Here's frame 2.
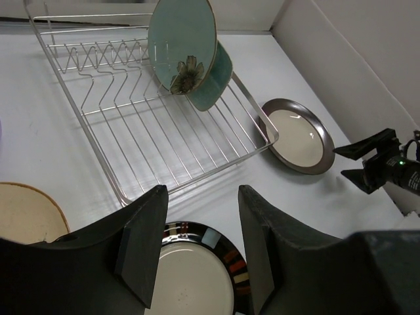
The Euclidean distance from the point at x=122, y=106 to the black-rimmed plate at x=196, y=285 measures 35.8 cm.
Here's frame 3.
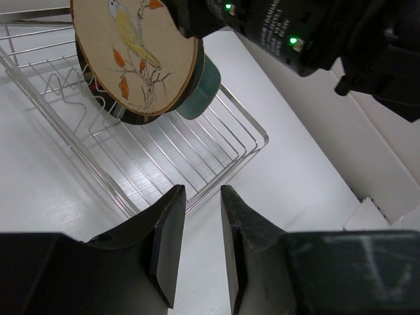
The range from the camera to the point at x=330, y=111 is 77.2 cm.
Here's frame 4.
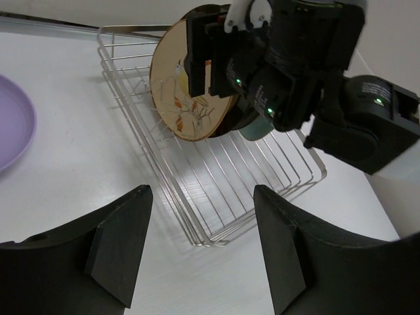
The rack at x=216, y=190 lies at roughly 50.4 cm from the camera.
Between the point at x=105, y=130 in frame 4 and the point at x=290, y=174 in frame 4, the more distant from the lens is the point at x=290, y=174 in frame 4.
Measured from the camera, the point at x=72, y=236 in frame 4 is 7.4 cm away.
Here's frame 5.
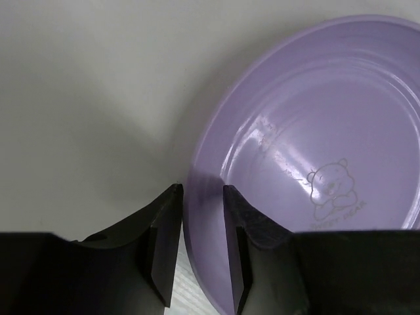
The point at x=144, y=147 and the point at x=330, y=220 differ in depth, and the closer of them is the point at x=144, y=147.
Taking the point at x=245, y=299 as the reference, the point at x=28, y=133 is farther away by 6.4 cm.
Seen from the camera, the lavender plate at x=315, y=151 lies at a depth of 15.8 cm.
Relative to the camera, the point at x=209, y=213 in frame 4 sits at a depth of 47.7 cm.
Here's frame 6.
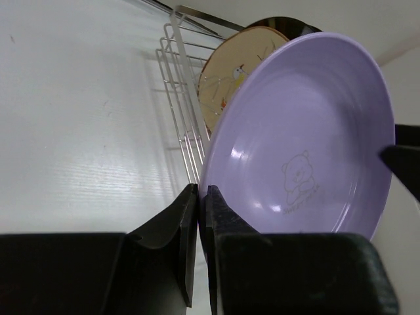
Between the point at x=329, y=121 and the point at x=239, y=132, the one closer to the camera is the point at x=239, y=132.
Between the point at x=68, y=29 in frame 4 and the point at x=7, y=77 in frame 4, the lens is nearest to the point at x=7, y=77 in frame 4.
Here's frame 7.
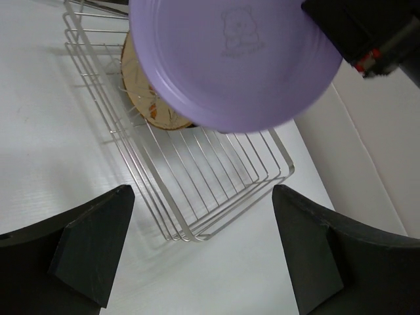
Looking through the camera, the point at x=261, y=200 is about 59.9 cm away.
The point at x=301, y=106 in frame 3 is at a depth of 82.8 cm.
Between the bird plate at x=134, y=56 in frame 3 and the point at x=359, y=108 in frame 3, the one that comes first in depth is the bird plate at x=134, y=56 in frame 3.
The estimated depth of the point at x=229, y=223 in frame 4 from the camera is 48.8 cm.
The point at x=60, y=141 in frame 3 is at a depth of 42.8 cm.
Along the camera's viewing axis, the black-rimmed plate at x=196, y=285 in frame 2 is 39.5 cm out.
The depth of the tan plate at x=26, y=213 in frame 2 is 35.5 cm.
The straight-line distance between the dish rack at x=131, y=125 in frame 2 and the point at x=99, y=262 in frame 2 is 46.5 cm.
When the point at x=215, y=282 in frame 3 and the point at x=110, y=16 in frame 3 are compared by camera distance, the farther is the point at x=215, y=282 in frame 3.
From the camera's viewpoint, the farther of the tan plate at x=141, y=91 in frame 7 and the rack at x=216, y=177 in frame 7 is the rack.
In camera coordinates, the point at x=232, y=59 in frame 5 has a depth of 14.0 cm.
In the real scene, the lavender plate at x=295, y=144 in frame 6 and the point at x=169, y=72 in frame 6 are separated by 35.7 cm, point to point.
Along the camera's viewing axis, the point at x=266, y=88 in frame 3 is 80.2 cm out.
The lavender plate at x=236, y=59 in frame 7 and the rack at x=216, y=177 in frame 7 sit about 30.9 cm from each other.
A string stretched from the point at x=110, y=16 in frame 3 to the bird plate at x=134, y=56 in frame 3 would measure 5.5 cm.
